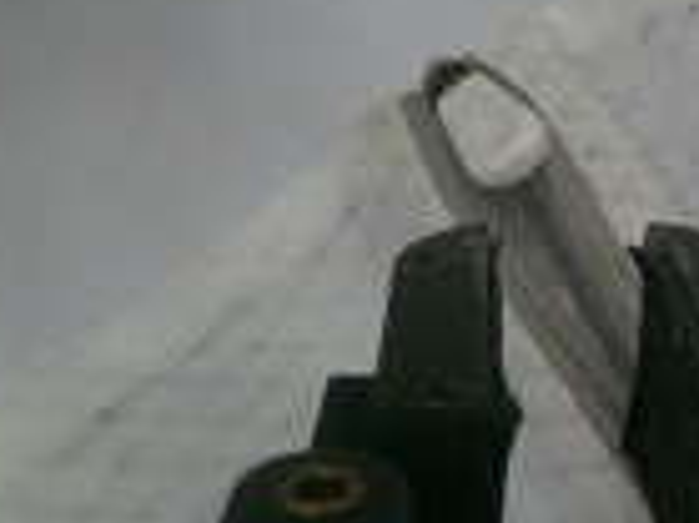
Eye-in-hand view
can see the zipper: Yes
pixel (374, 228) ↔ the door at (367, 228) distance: Not in the image
